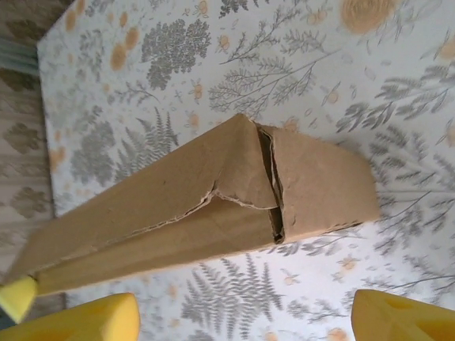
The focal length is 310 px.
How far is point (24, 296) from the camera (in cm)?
26.3
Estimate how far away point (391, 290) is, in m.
0.250
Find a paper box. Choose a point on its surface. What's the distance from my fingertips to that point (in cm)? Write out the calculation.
Where the fingertips would meet: pixel (246, 307), depth ≈ 9.3 cm
Paper box: pixel (251, 186), depth ≈ 12.0 cm
Ahead = object depth - fingertip depth = 12.0 - 9.3 = 2.7 cm
Right of the fingertips ≈ 0.2 cm
Down from the fingertips ≈ -3.7 cm
Distance = sqrt(ahead^2 + right^2 + down^2) = sqrt(2.7^2 + 0.2^2 + (-3.7)^2) = 4.6 cm
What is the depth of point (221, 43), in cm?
34.7
